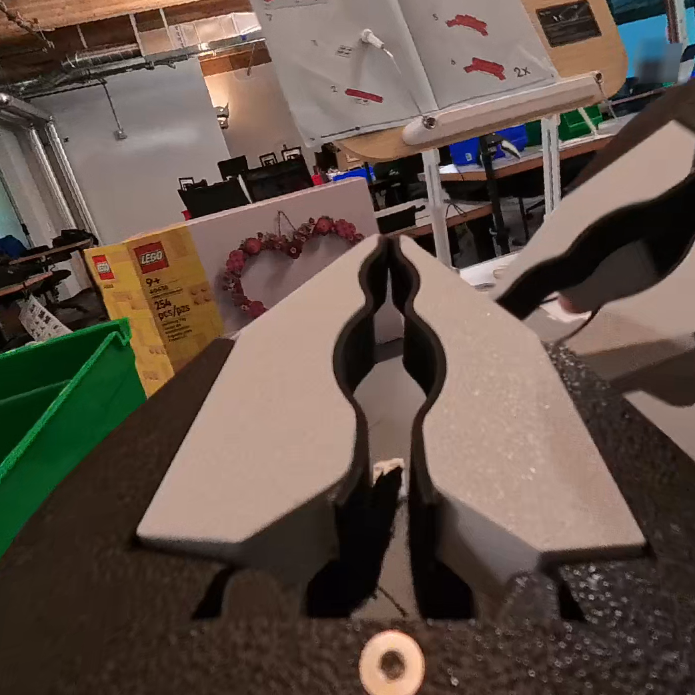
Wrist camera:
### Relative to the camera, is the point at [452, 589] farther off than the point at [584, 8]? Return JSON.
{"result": false}

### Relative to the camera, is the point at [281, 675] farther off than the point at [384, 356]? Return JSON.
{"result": false}

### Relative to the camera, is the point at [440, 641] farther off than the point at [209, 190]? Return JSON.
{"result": false}

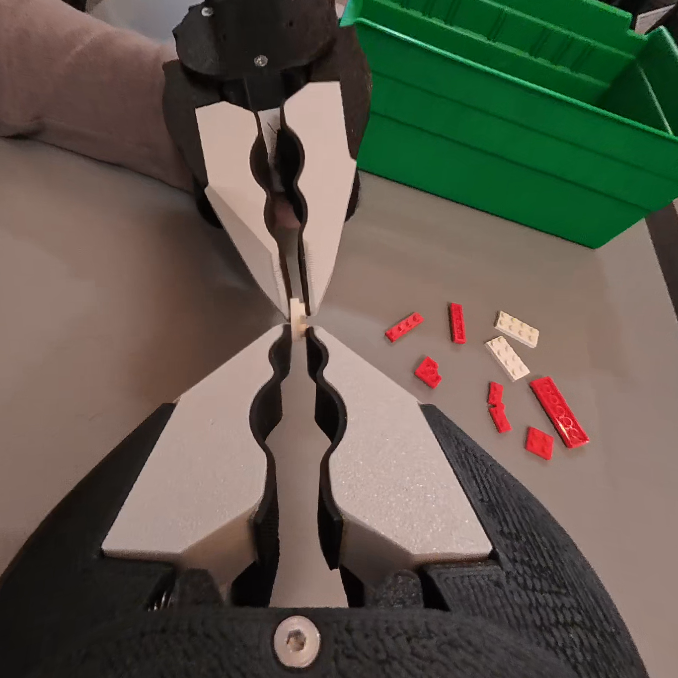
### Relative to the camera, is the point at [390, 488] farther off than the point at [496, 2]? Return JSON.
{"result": false}

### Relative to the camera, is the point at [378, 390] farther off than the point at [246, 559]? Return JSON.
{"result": true}

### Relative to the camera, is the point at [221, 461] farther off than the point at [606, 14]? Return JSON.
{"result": false}

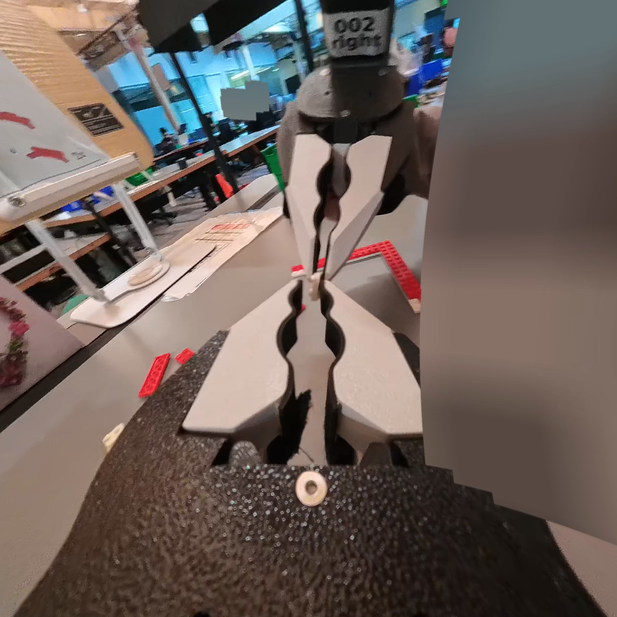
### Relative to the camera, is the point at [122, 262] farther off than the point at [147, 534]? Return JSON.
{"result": true}

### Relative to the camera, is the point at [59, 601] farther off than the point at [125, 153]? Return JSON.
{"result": false}

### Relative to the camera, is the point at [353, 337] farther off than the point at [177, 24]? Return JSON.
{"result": false}

